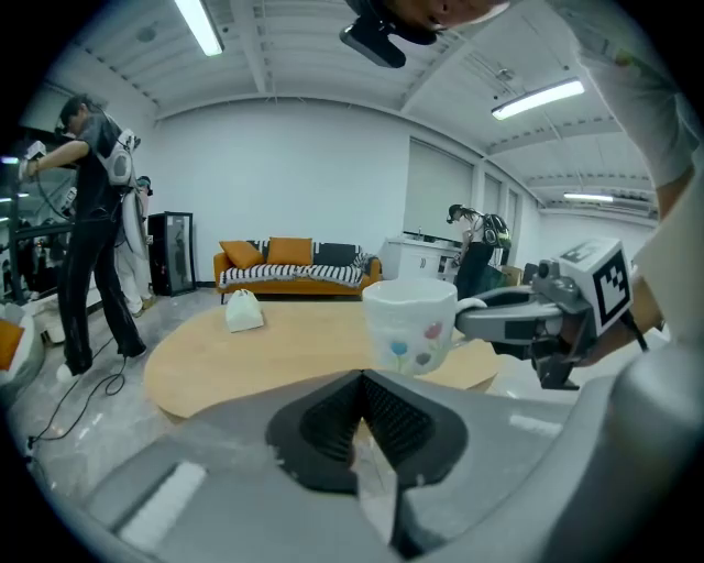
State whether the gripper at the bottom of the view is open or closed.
The gripper looks closed, with its dark fingertips meeting at the tips.
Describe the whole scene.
A fisheye view shows a bright room with a wooden table, an orange sofa with cushions and a striped throw, and several people, some wearing backpack-like gear. On the right, another gripper device holds a white cup decorated with colourful flowers or balloons. A small pale bag-like object sits on the table.
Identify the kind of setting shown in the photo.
It is a bright indoor room with white walls, furnished somewhat like a living room.
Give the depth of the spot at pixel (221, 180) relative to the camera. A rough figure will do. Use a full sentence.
Looking through the camera, the spot at pixel (221, 180) is about 1.6 metres away.
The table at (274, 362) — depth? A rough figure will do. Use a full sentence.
The camera is separated from the table at (274, 362) by 0.3 metres.
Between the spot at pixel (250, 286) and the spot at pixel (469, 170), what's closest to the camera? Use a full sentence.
Comparing the spot at pixel (250, 286) with the spot at pixel (469, 170), the nearer to the camera is the spot at pixel (250, 286).
